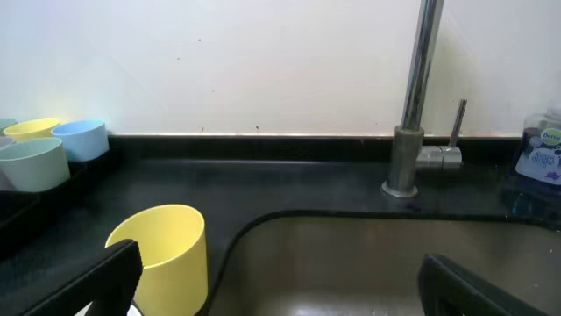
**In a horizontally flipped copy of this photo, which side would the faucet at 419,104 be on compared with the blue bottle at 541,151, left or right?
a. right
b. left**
a

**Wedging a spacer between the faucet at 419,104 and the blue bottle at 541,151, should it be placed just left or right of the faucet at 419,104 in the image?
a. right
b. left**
a

